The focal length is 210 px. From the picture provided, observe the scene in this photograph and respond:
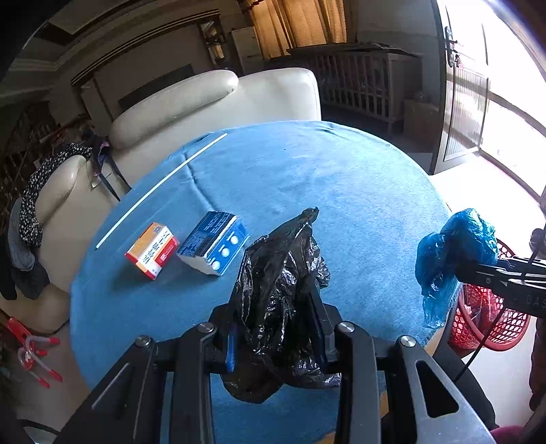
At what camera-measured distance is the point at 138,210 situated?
1.572 feet

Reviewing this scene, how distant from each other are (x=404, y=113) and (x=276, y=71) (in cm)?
148.3

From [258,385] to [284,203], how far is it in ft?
0.984

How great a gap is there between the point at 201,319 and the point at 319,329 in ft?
0.687

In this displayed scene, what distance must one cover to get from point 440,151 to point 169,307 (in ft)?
5.512

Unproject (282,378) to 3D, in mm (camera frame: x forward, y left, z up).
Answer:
(88, -5, -73)

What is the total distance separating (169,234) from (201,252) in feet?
0.332

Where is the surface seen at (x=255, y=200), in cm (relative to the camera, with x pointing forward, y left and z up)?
(37.7, 3.1, 6.1)

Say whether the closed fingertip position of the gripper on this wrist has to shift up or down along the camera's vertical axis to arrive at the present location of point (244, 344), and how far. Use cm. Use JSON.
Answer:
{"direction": "down", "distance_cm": 1.9}

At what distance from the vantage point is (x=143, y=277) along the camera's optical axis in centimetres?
31.3

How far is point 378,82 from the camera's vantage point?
1.283 metres

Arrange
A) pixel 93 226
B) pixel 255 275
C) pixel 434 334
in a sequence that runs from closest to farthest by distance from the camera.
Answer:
pixel 255 275 < pixel 434 334 < pixel 93 226

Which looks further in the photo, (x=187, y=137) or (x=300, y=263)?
(x=187, y=137)

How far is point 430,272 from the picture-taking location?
135mm

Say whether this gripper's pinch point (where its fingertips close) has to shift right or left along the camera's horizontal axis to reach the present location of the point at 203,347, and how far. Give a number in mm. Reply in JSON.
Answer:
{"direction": "left", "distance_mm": 25}

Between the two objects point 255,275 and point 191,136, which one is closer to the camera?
point 255,275

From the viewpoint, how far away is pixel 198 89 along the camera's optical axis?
56.6cm

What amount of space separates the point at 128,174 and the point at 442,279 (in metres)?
0.892

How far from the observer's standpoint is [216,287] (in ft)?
0.896

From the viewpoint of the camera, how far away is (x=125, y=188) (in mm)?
655

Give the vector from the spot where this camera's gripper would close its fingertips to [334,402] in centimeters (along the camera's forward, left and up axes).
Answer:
(1.9, -6.1, -13.0)

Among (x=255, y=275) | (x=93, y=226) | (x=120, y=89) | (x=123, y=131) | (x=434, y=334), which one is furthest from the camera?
(x=120, y=89)

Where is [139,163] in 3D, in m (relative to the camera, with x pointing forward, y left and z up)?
(0.632, 0.497, 0.265)

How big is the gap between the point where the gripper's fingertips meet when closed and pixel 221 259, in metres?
0.165

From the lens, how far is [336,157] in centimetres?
42.1

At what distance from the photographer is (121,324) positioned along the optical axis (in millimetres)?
254
